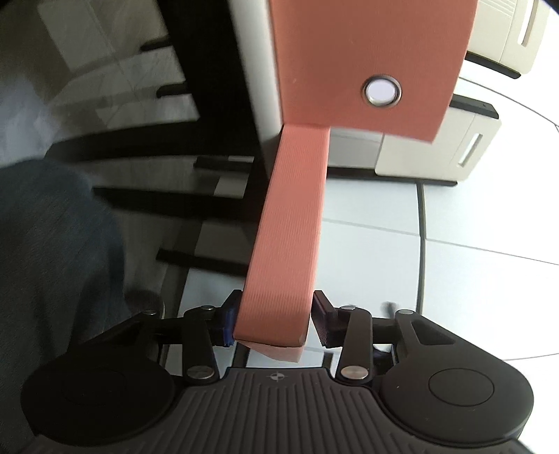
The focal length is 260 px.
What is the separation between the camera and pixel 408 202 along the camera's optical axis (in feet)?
2.393

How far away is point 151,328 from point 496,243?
969mm

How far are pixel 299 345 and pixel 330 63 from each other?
0.160m

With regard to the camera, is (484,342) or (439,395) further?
(484,342)

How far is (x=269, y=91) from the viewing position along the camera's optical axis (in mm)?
157

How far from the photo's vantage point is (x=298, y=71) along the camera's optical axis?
0.145m

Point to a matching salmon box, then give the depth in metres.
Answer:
(367, 59), 0.126 metres

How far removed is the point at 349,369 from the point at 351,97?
16.0cm

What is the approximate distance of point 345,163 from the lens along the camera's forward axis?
2.609 feet

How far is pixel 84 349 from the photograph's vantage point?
5.8 cm

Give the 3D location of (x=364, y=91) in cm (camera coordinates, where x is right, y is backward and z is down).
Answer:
(5.7, -14.7, -9.3)

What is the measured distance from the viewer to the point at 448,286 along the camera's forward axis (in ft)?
2.047

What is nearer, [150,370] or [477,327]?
[150,370]

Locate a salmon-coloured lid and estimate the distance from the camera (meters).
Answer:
[290,244], 0.138 meters

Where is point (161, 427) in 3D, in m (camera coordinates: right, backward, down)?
(-0.024, -0.039, 0.040)

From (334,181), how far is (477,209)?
52.1cm

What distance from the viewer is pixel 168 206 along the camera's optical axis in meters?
0.417

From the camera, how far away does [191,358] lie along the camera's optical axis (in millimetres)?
67

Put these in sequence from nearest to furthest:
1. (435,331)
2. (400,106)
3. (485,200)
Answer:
(435,331)
(400,106)
(485,200)

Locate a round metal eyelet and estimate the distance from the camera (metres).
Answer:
[382,92], 0.143 metres
